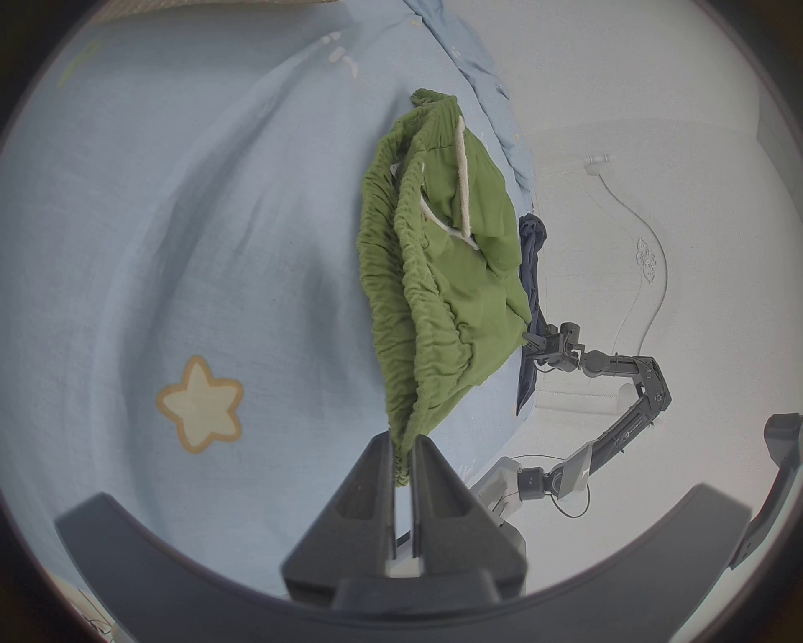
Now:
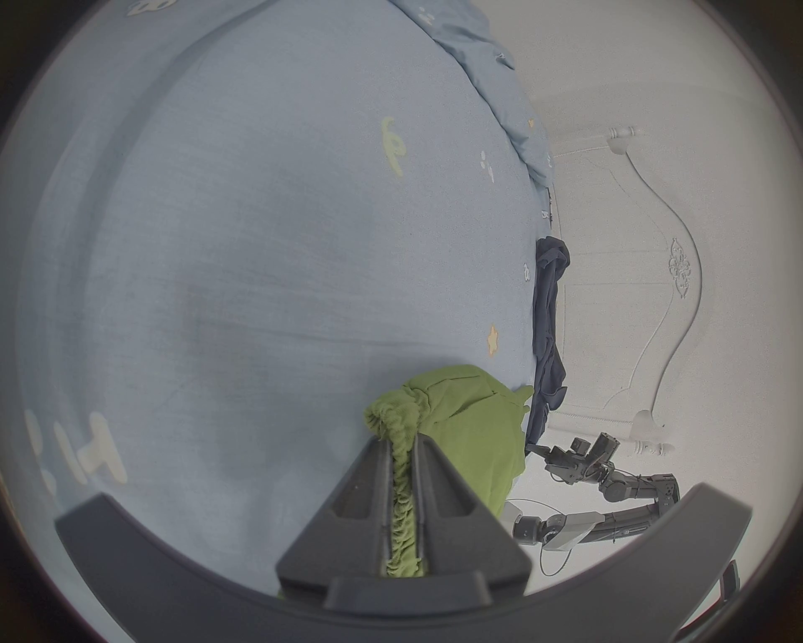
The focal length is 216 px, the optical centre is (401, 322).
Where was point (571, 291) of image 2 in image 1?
[551, 282]
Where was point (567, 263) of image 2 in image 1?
[545, 237]
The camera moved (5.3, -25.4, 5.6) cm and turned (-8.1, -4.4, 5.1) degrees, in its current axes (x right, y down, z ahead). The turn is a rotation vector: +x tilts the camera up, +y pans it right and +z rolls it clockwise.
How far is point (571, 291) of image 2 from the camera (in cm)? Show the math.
Same point in image 1: (551, 282)
Lens distortion: too large to triangulate
Estimated depth ≈ 75.4 cm
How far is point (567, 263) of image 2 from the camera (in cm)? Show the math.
Same point in image 1: (545, 237)
Lens distortion: too large to triangulate
Estimated depth ≈ 47.2 cm
